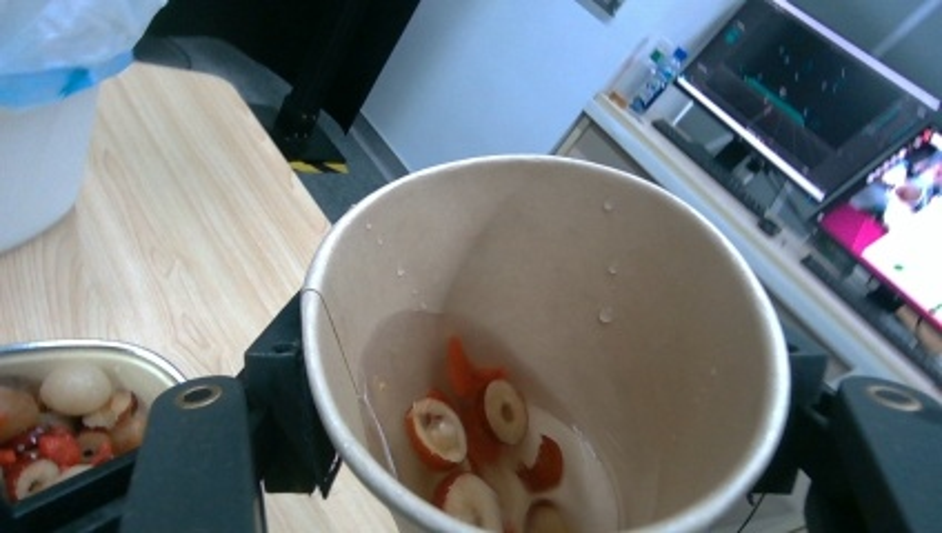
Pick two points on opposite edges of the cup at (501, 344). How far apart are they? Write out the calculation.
Real size ~ 6.9 cm
Opposite edges: (303, 344), (785, 344)
Size in the image = 785 - 303 = 482 px
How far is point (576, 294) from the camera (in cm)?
11.9
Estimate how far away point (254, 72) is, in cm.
176.5
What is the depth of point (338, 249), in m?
0.083
